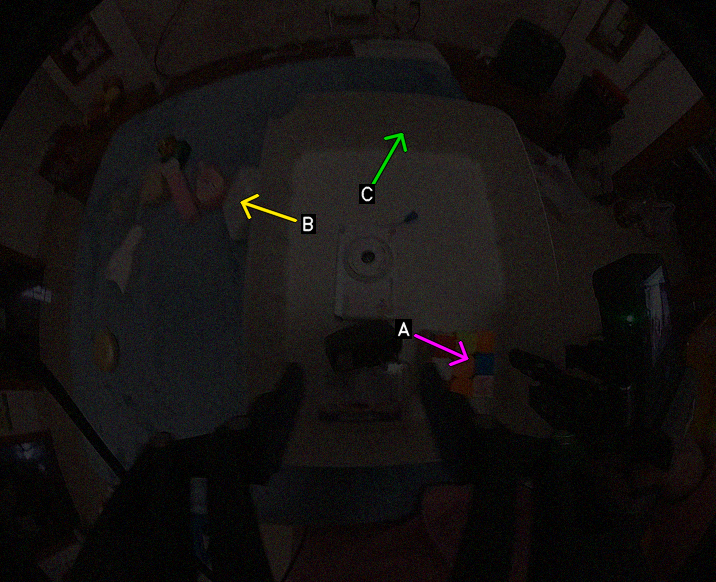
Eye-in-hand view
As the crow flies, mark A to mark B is 9 inches.
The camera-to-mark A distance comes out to 8 inches.
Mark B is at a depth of 9 inches.
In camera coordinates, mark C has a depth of 10 inches.
